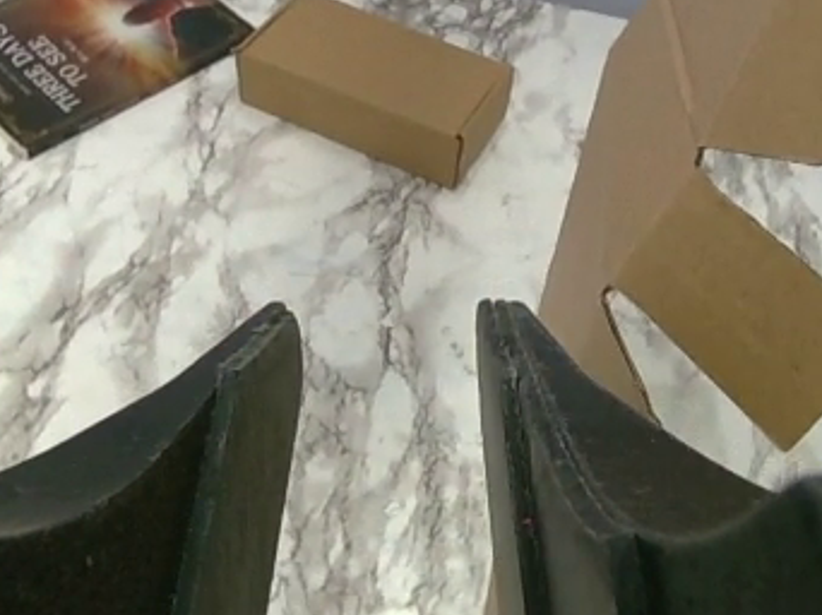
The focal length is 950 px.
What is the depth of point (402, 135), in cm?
66.0
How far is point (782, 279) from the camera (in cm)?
14.6
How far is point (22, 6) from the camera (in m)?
0.75
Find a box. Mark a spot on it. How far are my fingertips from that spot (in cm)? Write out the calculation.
Where the fingertips would meet: pixel (388, 322), depth: about 14.9 cm
Box: pixel (395, 94), depth: about 66.2 cm
Ahead = object depth - fingertip depth = 66.2 - 14.9 = 51.3 cm
Right of the fingertips: about -2.0 cm
Down from the fingertips: about -9.6 cm
Distance = sqrt(ahead^2 + right^2 + down^2) = sqrt(51.3^2 + (-2.0)^2 + (-9.6)^2) = 52.2 cm
